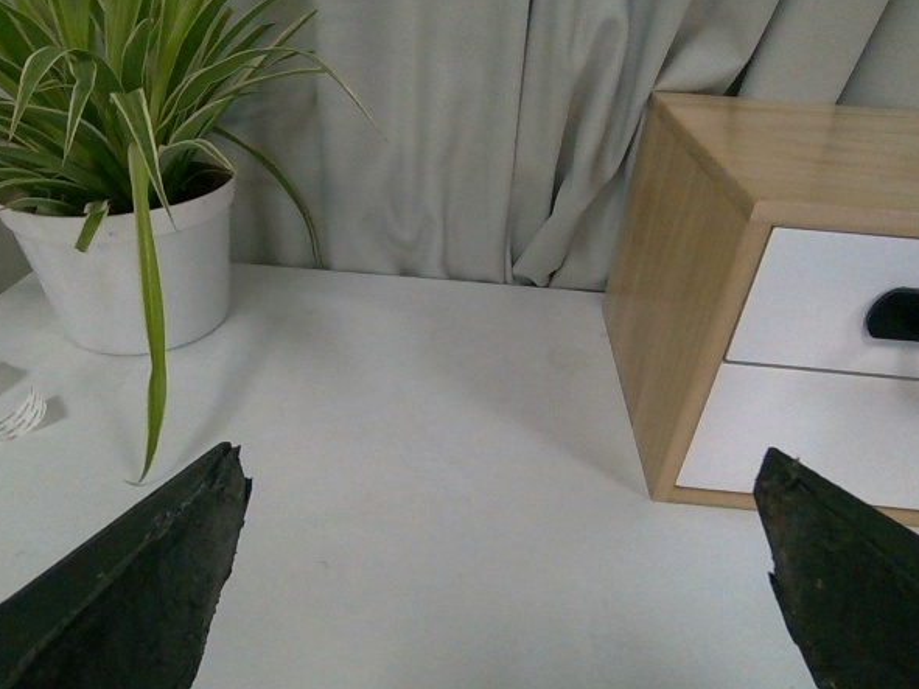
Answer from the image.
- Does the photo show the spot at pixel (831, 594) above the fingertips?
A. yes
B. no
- B.
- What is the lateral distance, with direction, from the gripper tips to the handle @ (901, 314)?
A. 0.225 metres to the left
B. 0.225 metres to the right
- B.
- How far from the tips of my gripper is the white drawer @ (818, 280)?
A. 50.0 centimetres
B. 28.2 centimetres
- B.
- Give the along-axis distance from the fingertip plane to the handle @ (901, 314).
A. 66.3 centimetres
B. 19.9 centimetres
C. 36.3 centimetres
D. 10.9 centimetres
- B.
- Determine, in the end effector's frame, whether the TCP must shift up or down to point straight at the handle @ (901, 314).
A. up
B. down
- B.
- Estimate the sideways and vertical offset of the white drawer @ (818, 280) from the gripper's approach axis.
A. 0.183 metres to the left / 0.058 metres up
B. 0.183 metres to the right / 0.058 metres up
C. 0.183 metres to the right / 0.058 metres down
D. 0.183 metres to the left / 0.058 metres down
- C.
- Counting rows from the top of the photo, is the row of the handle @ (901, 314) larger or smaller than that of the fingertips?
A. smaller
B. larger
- A.
